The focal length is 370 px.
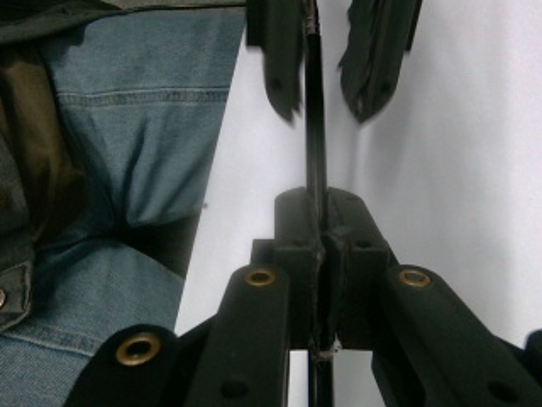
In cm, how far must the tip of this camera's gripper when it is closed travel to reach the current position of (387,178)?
9.4

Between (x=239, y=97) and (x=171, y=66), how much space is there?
0.134 meters

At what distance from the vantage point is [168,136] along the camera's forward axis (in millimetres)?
316

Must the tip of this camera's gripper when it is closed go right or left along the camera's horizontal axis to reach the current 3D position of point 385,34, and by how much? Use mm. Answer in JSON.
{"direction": "right", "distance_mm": 17}

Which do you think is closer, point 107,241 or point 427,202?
point 427,202

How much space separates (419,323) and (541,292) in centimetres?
15.5

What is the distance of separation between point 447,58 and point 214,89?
181mm

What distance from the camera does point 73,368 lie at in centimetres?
23.4

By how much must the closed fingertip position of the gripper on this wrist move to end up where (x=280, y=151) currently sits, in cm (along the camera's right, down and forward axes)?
(-0.6, -3.4, 8.3)

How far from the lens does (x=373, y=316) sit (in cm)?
7.6

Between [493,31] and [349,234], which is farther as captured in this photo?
[493,31]

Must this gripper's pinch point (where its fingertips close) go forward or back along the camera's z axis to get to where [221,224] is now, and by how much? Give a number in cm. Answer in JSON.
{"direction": "forward", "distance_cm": 7.0}

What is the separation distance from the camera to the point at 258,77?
0.691 feet

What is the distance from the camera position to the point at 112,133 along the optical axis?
0.307 meters

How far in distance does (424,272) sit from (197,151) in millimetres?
273

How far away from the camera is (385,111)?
0.203m

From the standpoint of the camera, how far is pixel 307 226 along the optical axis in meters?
0.087

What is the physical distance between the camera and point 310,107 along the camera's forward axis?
9.6 cm

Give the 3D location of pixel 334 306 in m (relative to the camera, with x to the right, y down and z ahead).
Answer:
(0.014, 0.023, 0.082)

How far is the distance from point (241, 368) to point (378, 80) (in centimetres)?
7.8

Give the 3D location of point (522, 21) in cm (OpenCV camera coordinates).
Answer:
(15.7, -11.4, 22.4)

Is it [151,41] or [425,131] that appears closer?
[425,131]

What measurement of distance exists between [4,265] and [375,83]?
270 mm

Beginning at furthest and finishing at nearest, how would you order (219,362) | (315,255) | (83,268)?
(83,268), (315,255), (219,362)

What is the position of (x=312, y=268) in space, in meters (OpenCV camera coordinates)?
(0.009, 0.014, 0.079)

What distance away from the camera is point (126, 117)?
306 millimetres

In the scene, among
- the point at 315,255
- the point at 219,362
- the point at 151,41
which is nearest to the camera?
the point at 219,362
